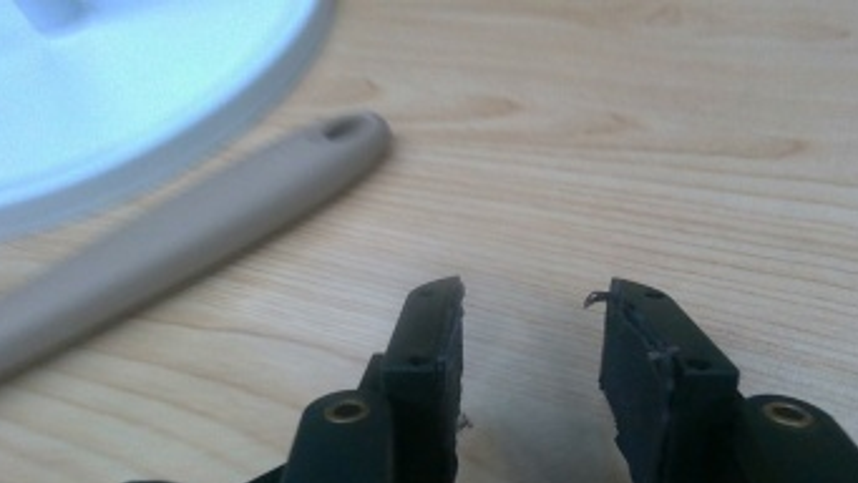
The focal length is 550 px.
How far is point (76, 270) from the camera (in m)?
0.140
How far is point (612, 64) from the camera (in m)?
0.180
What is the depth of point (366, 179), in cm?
16.2
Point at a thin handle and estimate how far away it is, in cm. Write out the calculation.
Location: (162, 240)
Edges: (140, 218), (178, 286)
Apparent span = √((178 - 140)² + (286 - 218)²) = 78 px
True span ≈ 2.1 cm
Distance from the camera = focal length × true span / apparent span = 550 × 2.1 / 78 = 14.8 cm
